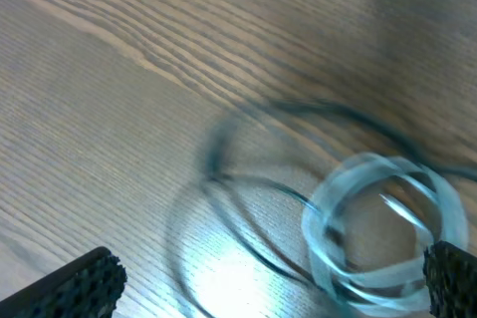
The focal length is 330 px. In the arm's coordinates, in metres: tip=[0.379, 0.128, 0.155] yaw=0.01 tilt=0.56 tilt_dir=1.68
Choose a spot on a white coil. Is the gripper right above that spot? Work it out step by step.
White coil: at (366, 168)
Where the gripper would land: (283, 213)
Error right in the picture ≈ 0.066 m
Error up in the picture ≈ 0.035 m
Picture right, in the arm's axes = (cos(yaw), sin(yaw)) = (cos(0.01), sin(0.01)) = (1.000, 0.010)
Picture up, in the arm's axes = (-sin(yaw), cos(yaw)) = (-0.010, 1.000)
Move = error right × picture right + error up × picture up = 0.066 × (1.000, 0.010) + 0.035 × (-0.010, 1.000) = (0.066, 0.036) m
New position = tip + move = (0.379, 0.128) + (0.066, 0.036) = (0.445, 0.164) m
Length of the move = √(0.066² + 0.036²) = 0.075 m
Lined up (within 0.02 m)? 0.075 ≥ 0.02, so no
